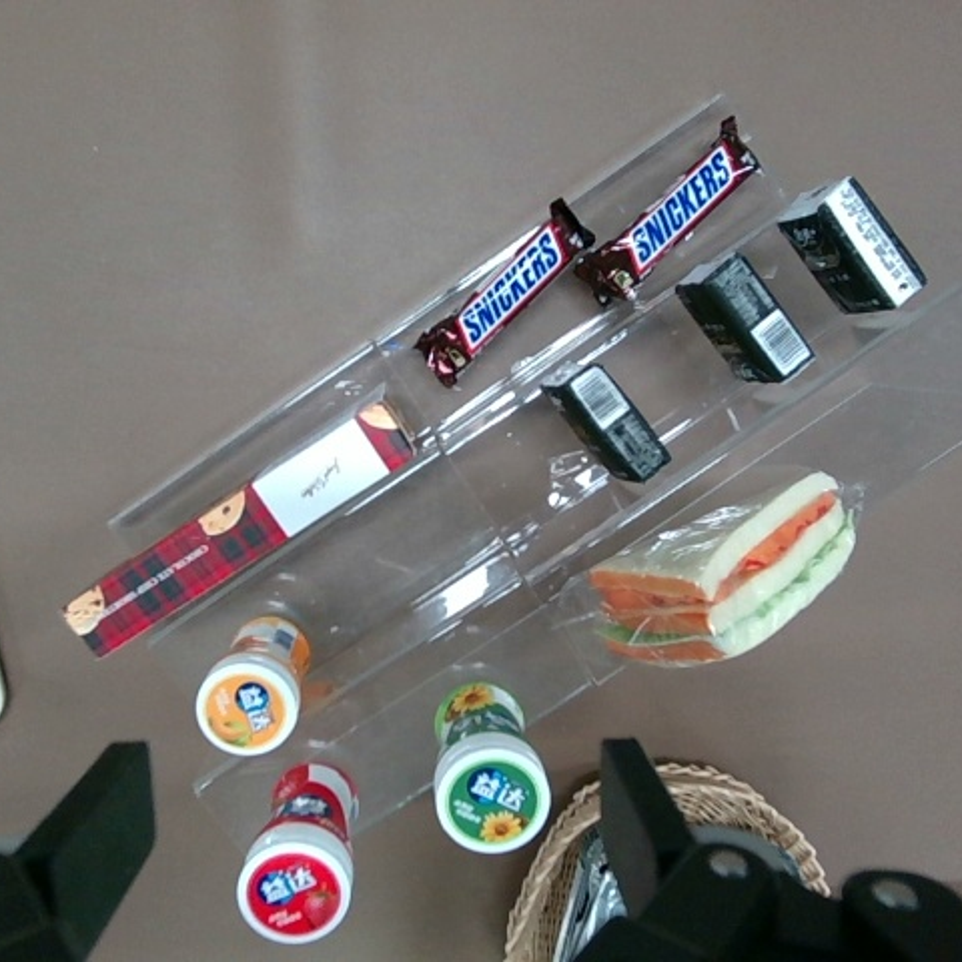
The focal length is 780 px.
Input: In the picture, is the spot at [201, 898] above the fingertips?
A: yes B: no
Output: B
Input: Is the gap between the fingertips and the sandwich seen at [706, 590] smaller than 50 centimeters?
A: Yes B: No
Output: A
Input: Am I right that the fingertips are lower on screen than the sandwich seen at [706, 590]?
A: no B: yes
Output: B
